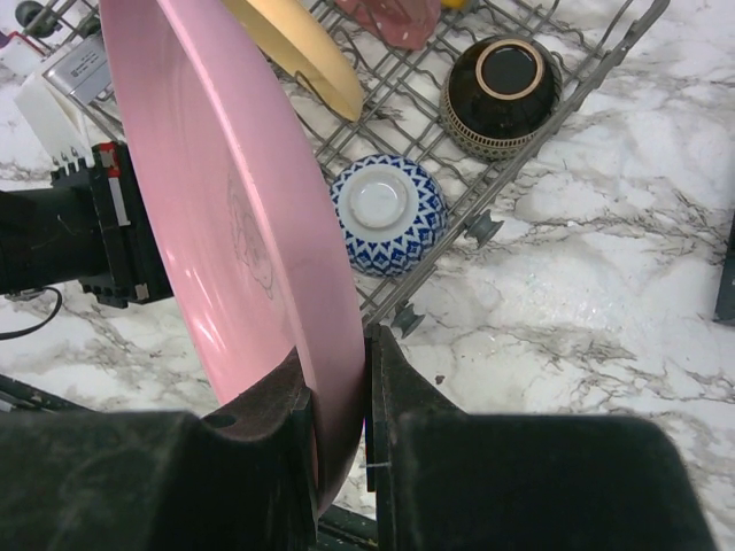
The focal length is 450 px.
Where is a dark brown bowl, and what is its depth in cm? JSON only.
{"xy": [501, 91], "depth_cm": 37.0}
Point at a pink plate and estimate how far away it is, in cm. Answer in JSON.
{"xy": [248, 238], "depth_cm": 19.1}
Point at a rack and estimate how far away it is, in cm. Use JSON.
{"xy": [402, 80], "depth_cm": 45.3}
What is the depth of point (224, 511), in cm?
4.8
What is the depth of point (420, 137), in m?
0.443
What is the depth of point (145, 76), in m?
0.187
